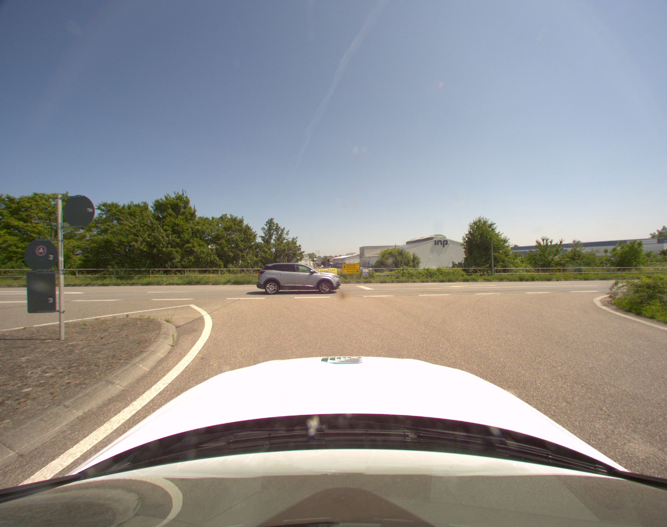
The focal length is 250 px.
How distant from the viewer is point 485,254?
2929 centimetres

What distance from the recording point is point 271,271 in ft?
41.1

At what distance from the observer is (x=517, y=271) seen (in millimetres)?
29255

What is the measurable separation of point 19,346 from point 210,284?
17125 millimetres

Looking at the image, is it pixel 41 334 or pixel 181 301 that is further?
pixel 181 301

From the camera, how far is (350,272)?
2519cm

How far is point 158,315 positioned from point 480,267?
29.6 meters

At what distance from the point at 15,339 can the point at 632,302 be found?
15681mm

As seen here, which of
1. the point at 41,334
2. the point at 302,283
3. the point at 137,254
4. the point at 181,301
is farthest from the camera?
the point at 137,254

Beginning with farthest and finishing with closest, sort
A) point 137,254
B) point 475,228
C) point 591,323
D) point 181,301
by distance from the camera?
point 475,228, point 137,254, point 181,301, point 591,323

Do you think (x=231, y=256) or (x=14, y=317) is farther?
(x=231, y=256)

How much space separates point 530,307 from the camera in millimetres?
8329

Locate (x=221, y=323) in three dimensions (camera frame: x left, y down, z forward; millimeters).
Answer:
(2977, 1540, 6357)

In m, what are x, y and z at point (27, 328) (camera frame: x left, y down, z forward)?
(6.58, 1.40, 5.29)

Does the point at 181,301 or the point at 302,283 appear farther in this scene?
the point at 302,283

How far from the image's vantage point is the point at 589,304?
8.94 metres

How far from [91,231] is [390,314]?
3270 cm

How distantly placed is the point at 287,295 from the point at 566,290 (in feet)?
51.0

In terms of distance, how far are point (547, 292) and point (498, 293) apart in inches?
110

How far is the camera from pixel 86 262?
25881 mm

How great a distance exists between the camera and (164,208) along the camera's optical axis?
25665 millimetres

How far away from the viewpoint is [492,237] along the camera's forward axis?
28260 mm

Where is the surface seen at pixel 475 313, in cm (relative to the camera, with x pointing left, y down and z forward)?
(-411, 152, 747)
